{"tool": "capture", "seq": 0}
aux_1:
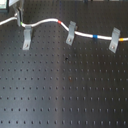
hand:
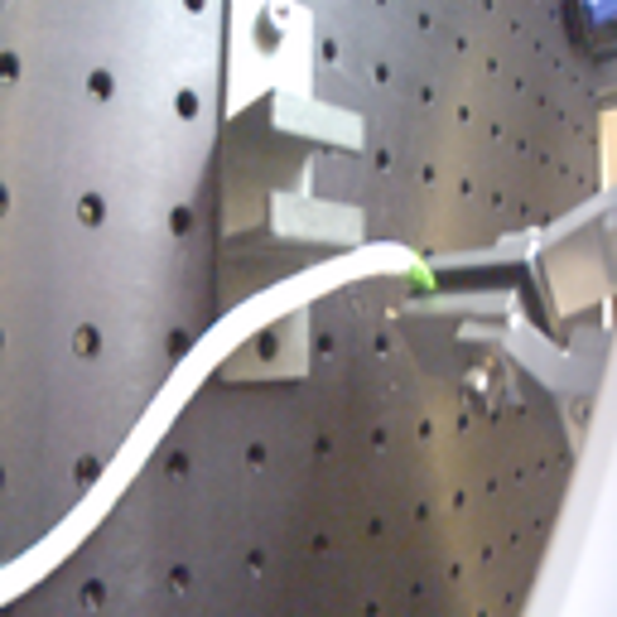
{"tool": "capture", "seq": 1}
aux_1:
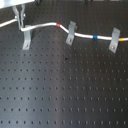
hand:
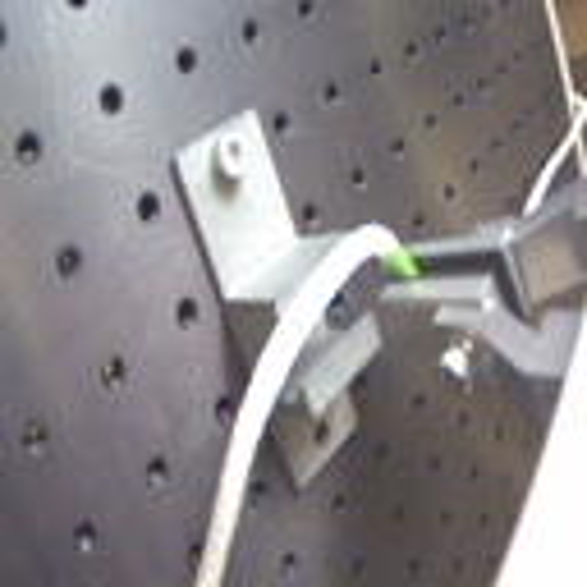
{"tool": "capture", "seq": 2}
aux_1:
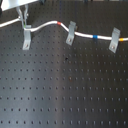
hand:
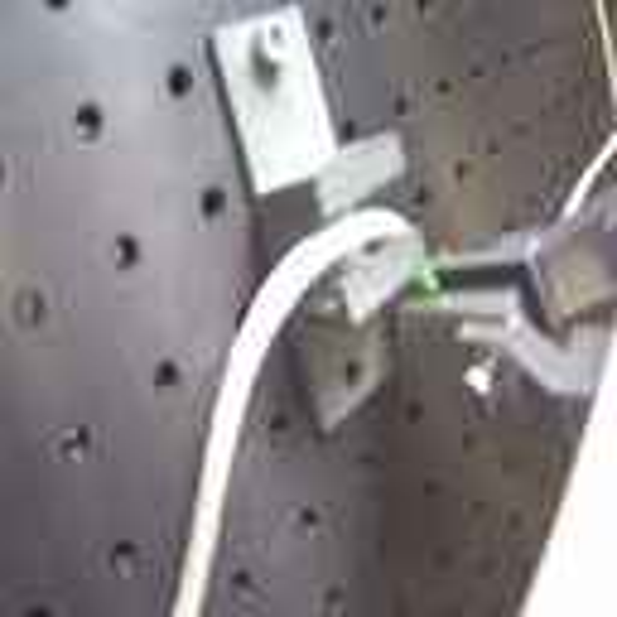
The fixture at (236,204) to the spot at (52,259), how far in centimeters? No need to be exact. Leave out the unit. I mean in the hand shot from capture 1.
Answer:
5
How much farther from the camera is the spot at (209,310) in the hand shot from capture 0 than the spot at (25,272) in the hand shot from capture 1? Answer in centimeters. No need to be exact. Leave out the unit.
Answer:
3
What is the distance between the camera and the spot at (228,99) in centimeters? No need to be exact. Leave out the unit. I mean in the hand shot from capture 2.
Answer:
12
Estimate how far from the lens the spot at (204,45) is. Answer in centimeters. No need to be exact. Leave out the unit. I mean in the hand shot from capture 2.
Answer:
12
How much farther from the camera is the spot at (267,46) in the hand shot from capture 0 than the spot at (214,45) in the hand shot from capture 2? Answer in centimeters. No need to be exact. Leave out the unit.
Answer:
2
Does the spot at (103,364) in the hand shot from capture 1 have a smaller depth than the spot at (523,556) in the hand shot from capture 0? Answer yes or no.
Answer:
Yes.
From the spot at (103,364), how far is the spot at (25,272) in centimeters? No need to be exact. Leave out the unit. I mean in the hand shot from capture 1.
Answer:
3
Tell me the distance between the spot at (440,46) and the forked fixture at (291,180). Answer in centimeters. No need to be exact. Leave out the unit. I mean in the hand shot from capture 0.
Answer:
9
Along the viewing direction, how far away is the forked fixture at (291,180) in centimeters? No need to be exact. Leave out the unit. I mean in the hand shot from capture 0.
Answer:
14
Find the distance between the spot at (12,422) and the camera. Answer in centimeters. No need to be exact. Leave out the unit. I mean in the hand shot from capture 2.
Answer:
9
